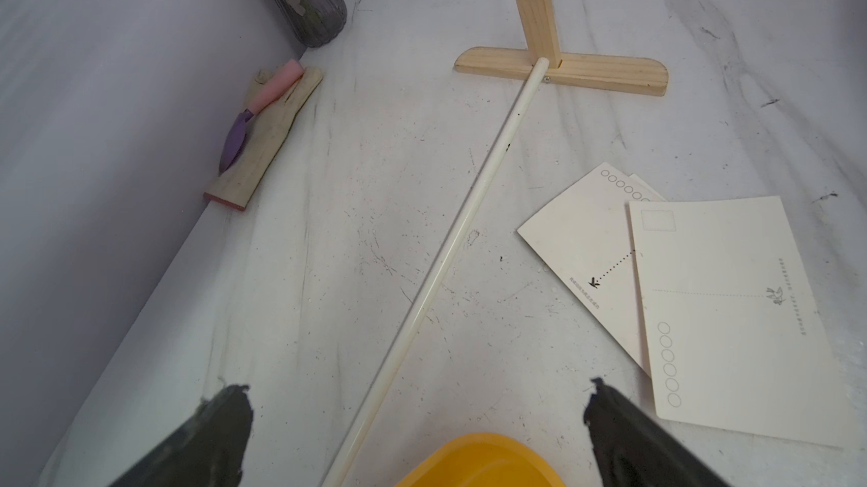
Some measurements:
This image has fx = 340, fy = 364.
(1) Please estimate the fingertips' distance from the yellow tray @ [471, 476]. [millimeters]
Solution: ~189 millimeters
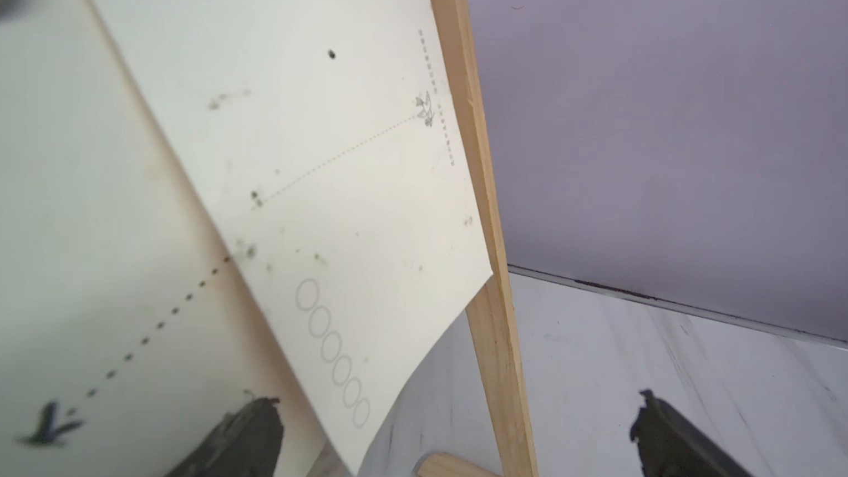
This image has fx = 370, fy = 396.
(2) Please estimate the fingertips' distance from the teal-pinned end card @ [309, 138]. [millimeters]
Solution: ~80 millimeters
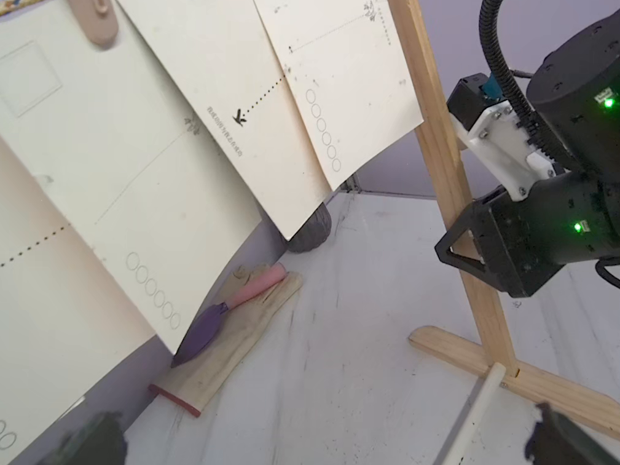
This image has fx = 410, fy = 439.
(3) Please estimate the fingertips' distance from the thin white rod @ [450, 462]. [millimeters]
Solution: ~364 millimeters
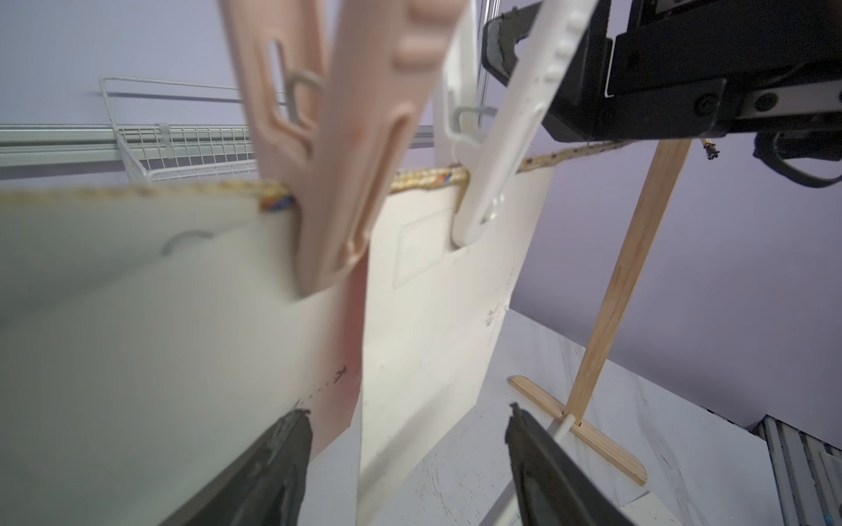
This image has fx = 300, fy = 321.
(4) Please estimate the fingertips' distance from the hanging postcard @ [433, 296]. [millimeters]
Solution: ~40 millimeters
